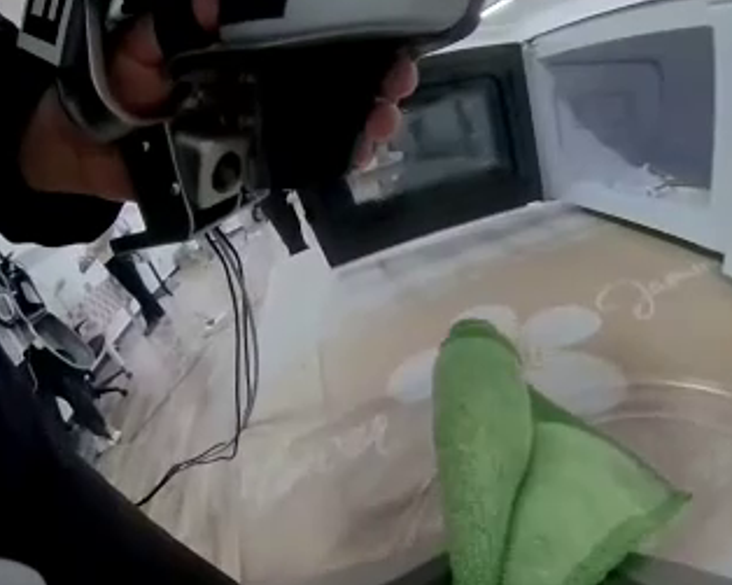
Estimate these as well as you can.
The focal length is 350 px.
From the lens, the plate at 702,418 is about 0.13 m away.
The point at 702,392 lies at roughly 0.14 m from the camera.
The distance between the lens and the green cloth at 518,478 is 0.08 m.
From the viewpoint of this photo, the point at 341,502 is 0.20 m away.
The point at 224,164 has a depth from the camera of 0.17 m.
Of the pair the point at 402,250 and the point at 465,96, the one farther out is the point at 402,250.
